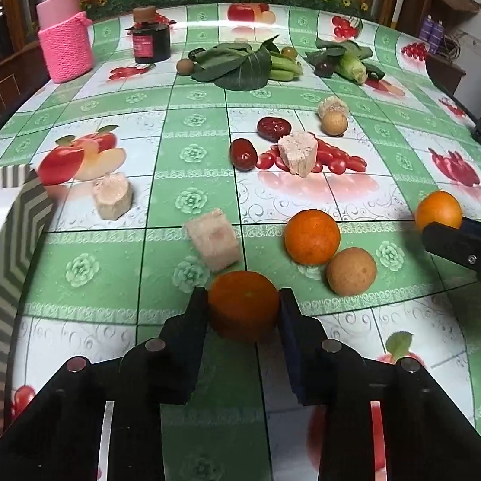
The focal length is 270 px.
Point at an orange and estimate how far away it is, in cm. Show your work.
Pixel: (310, 234)
Edge pixels: (283, 237), (340, 237)
Size in pixels = 340 - 283 = 57 px
True size ~ 3.1 cm
Distance = focal length * true size / size in pixels = 270 * 3.1 / 57 = 14.7 cm
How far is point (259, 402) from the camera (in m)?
0.103
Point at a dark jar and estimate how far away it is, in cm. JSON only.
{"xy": [149, 35], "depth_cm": 28.2}
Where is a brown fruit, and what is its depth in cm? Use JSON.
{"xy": [351, 271], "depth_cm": 12.4}
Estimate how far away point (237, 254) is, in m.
0.136
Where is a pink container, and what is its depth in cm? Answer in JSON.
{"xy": [65, 45], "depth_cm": 24.6}
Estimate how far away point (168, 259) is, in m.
0.144
